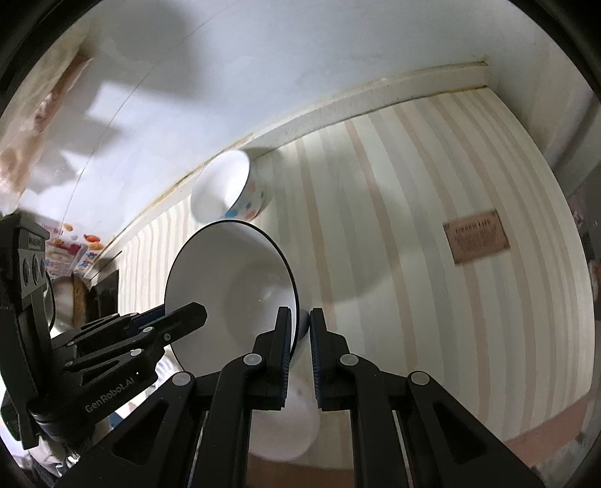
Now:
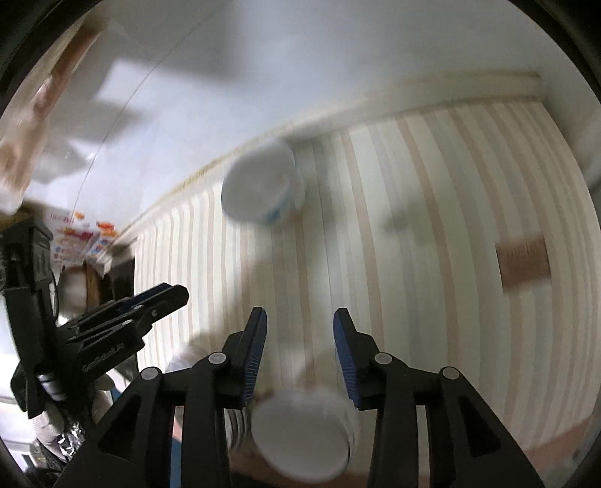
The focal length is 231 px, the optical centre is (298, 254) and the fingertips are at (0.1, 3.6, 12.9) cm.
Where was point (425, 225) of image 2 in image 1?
[369, 213]
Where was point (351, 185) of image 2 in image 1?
[303, 185]
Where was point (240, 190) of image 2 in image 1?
[208, 198]
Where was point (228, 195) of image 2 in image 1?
[197, 203]
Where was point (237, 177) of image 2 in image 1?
[206, 187]
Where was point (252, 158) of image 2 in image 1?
[218, 169]
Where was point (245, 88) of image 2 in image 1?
[209, 106]
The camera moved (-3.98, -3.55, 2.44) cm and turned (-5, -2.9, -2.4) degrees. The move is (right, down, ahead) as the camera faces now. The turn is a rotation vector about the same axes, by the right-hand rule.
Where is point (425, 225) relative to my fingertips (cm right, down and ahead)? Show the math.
Same point in image 1: (369, 213)
Lens distortion: too large to triangulate
Estimated depth ≈ 22.3 cm
Right of the camera ≈ 13.7 cm
Down from the camera ≈ -3.2 cm
From the fingertips = (right, down, depth) - fingertips = (13.7, -3.2, 22.3) - (0.1, 3.6, 12.9) = (13.6, -6.8, 9.4) cm
Between the fingers? no
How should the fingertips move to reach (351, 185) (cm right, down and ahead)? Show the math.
Same point in image 1: (303, 185)
Lens distortion: too large to triangulate
Estimated depth ≈ 27.3 cm
Right of the camera ≈ 6.6 cm
Down from the camera ≈ -8.7 cm
From the fingertips = (right, down, depth) - fingertips = (6.6, -8.7, 27.3) - (0.1, 3.6, 12.9) = (6.5, -12.3, 14.4) cm
Between the fingers? no
